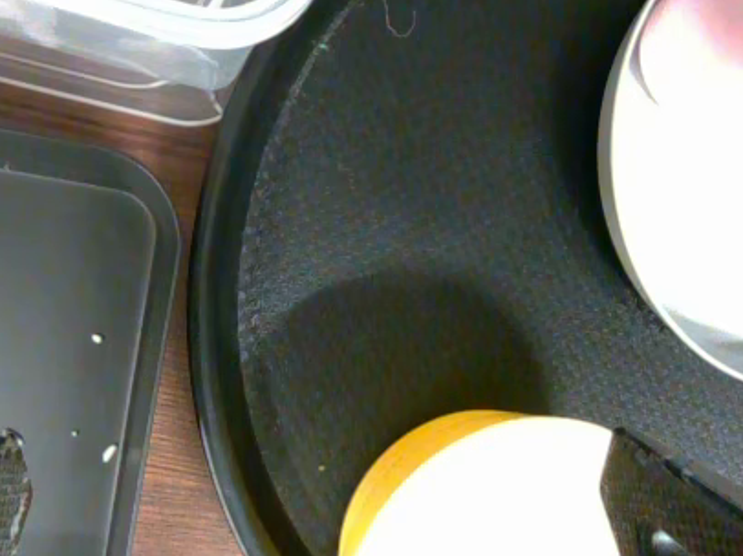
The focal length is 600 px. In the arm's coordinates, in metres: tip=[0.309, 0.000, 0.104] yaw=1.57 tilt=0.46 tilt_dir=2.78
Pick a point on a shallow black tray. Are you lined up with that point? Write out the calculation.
Shallow black tray: pixel (59, 277)
Going straight down, the gripper lands at: (262, 341)
Error right in the image ≈ -0.066 m
Error up in the image ≈ 0.023 m
Image right, in the arm's axes = (cos(yaw), sin(yaw)) = (cos(1.57), sin(1.57)) = (0.001, 1.000)
Image up, in the arm's axes = (-sin(yaw), cos(yaw)) = (-1.000, 0.001)
Move = error right × image right + error up × image up = -0.066 × (0.001, 1.000) + 0.023 × (-1.000, 0.001) = (-0.023, -0.066) m
Target = tip + move = (0.309, 0.000) + (-0.023, -0.066) = (0.286, -0.066) m
Length of the move = √((-0.023)² + (-0.066)²) = 0.070 m
Lined up (within 0.02 m)? 0.070 ≥ 0.02, so no
